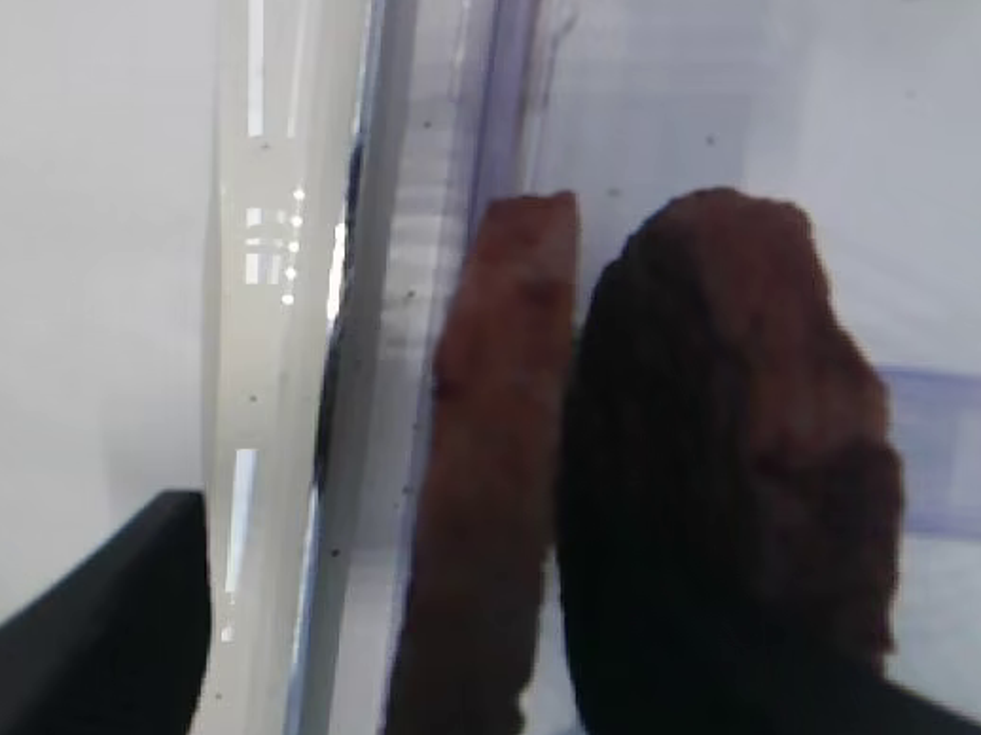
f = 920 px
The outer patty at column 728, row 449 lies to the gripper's right.
